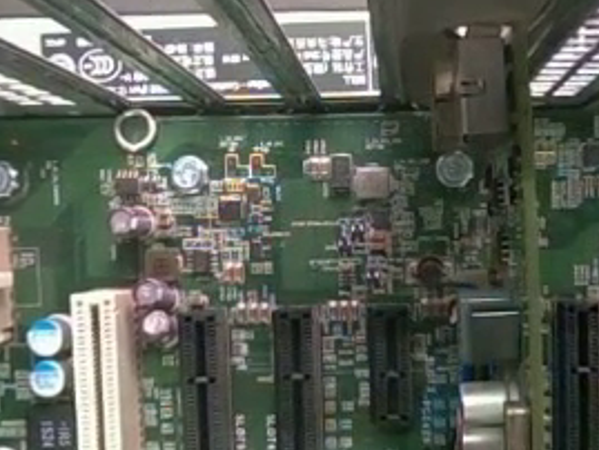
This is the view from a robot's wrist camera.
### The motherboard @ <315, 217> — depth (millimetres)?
196 mm

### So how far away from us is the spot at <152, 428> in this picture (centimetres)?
19.7 cm

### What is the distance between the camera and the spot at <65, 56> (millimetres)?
148 mm

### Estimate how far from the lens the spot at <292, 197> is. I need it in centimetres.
19.7 cm

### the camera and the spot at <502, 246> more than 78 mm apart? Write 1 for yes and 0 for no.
1

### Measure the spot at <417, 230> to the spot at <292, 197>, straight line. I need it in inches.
1.1 in

